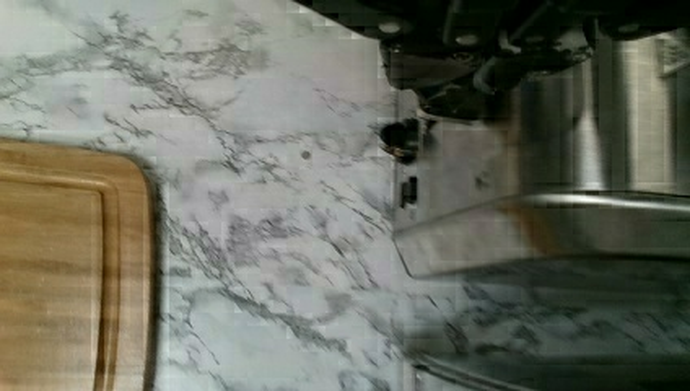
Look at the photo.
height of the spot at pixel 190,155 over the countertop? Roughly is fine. 0 cm
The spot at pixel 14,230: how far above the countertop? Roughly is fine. 2 cm
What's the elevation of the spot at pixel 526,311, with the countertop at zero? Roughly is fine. 0 cm
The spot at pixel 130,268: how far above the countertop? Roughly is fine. 2 cm
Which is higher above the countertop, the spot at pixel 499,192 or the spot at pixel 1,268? the spot at pixel 499,192
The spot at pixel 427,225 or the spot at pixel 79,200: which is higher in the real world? the spot at pixel 427,225
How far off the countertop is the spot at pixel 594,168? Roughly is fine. 18 cm
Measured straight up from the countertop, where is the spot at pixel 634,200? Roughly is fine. 18 cm
